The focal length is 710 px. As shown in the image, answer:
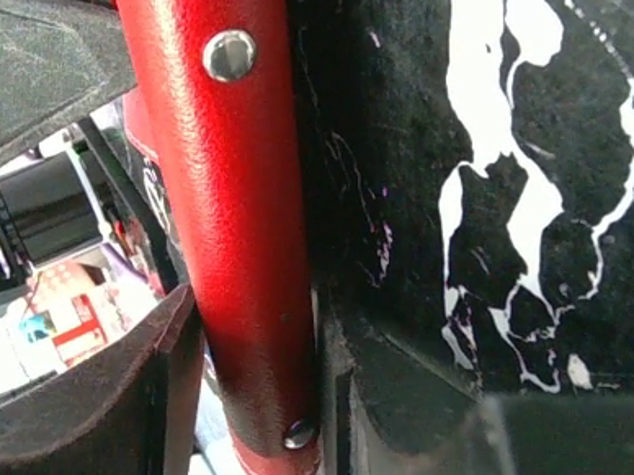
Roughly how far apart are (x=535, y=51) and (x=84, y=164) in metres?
0.381

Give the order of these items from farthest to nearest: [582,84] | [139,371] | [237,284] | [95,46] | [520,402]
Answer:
[95,46]
[237,284]
[139,371]
[582,84]
[520,402]

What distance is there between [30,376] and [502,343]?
74.7 cm

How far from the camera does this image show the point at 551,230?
8.2 centimetres

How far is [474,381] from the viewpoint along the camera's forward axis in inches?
4.51

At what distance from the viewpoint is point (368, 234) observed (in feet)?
0.419

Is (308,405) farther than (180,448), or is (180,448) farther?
(308,405)

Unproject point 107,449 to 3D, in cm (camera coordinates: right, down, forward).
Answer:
(-2.0, 2.1, 6.9)

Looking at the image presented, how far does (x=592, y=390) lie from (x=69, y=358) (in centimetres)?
75.5

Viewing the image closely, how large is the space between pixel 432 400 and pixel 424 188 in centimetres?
3.3

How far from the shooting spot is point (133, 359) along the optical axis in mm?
97

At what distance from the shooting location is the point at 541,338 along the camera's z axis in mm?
93

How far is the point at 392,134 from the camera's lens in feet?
0.345

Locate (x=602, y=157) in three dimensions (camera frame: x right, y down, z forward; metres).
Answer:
(0.028, -0.008, 0.070)

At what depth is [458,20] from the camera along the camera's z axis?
0.265 feet

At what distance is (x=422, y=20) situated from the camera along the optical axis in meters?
0.087

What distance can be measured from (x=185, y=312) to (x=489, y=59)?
6.8 centimetres

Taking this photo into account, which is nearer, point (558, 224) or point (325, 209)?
point (558, 224)

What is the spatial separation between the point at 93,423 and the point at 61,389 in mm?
16

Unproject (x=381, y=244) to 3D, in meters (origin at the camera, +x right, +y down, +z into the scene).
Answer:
(0.011, 0.001, 0.125)

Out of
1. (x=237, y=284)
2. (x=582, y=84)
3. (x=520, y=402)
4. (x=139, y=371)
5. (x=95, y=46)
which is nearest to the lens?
(x=520, y=402)

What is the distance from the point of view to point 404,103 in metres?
0.098

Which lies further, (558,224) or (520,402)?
(558,224)
